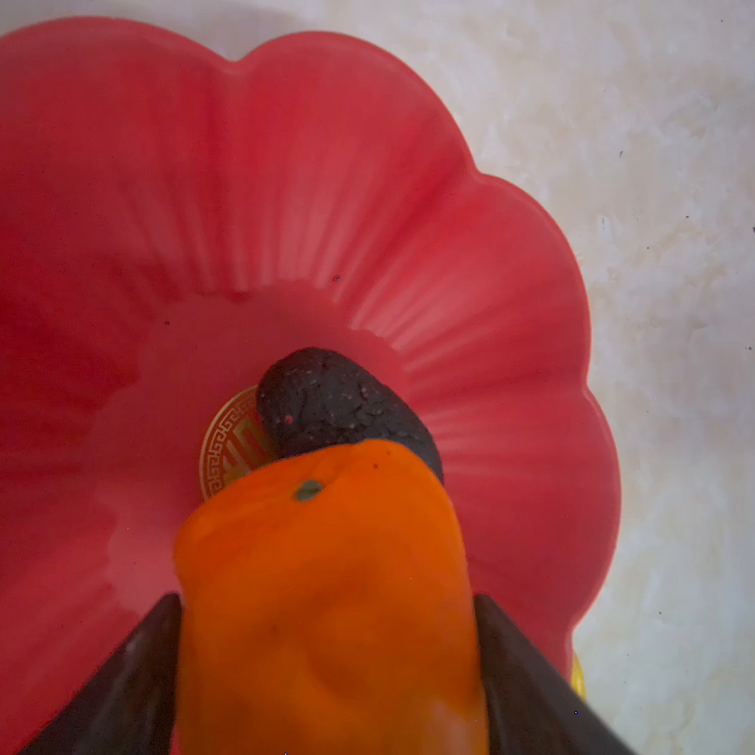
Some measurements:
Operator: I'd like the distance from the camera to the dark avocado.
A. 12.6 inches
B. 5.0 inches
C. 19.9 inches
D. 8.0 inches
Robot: B.
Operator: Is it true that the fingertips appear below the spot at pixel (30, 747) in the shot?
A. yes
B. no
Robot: B.
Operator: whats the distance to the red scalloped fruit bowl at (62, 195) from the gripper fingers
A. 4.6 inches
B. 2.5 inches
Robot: A.
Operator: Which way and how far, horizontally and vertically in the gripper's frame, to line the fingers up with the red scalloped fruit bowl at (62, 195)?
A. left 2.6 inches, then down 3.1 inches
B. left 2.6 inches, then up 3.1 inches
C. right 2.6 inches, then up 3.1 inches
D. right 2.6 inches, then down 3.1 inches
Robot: B.
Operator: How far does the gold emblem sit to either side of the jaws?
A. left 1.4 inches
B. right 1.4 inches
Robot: A.
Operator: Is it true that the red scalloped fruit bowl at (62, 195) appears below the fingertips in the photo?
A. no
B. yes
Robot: A.
